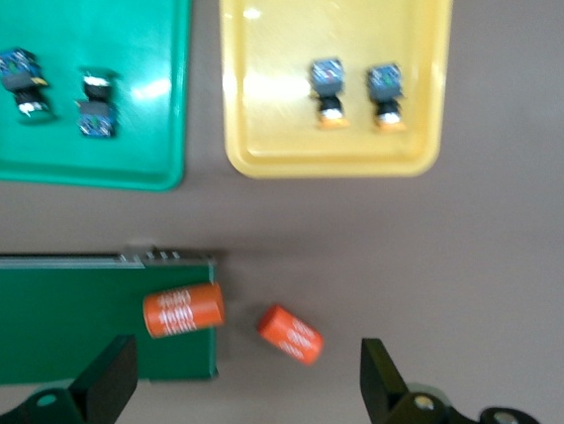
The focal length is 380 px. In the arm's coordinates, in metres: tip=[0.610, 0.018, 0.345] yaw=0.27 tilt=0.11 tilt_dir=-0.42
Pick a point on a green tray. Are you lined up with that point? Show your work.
Green tray: pixel (120, 20)
Where the gripper would land: (245, 205)
Offset right in the picture ~ -0.140 m
Offset up in the picture ~ 0.224 m
Picture right, in the arm's axes = (cos(yaw), sin(yaw)) = (cos(0.27), sin(0.27)) = (0.964, 0.267)
Picture up, in the arm's axes = (-sin(yaw), cos(yaw)) = (-0.267, 0.964)
Move = offset right * picture right + offset up * picture up = -0.140 * (0.964, 0.267) + 0.224 * (-0.267, 0.964) = (-0.195, 0.179) m
Target = tip + move = (0.610, 0.018) + (-0.195, 0.179) = (0.415, 0.197) m
Length of the move = sqrt((-0.195)**2 + 0.179**2) = 0.265 m
Lined up (within 0.02 m)? 0.265 >= 0.02, so no
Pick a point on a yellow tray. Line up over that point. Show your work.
Yellow tray: pixel (289, 18)
Where the gripper would land: (245, 205)
Offset right in the picture ~ 0.057 m
Offset up in the picture ~ 0.228 m
Picture right, in the arm's axes = (cos(yaw), sin(yaw)) = (cos(0.27), sin(0.27)) = (0.964, 0.267)
Picture up, in the arm's axes = (-sin(yaw), cos(yaw)) = (-0.267, 0.964)
Move = offset right * picture right + offset up * picture up = 0.057 * (0.964, 0.267) + 0.228 * (-0.267, 0.964) = (-0.006, 0.235) m
Target = tip + move = (0.610, 0.018) + (-0.006, 0.235) = (0.604, 0.253) m
Length of the move = sqrt((-0.006)**2 + 0.235**2) = 0.235 m
Lined up already (within 0.02 m)? 0.235 >= 0.02, so no
